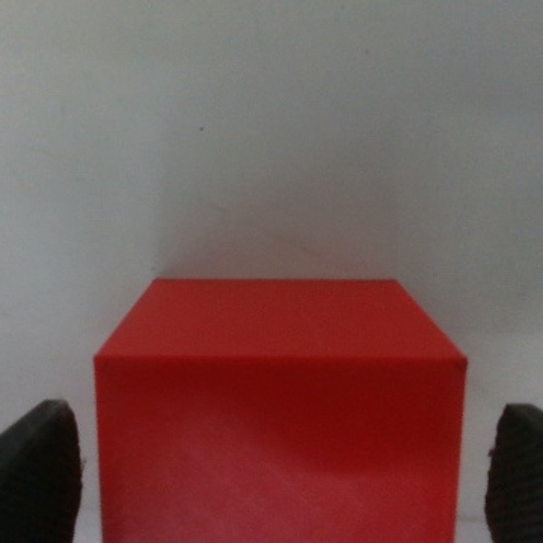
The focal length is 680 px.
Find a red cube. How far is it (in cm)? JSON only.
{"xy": [281, 415], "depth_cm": 9.7}
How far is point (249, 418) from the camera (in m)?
0.097
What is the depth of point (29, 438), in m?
0.099
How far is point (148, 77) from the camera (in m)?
0.140
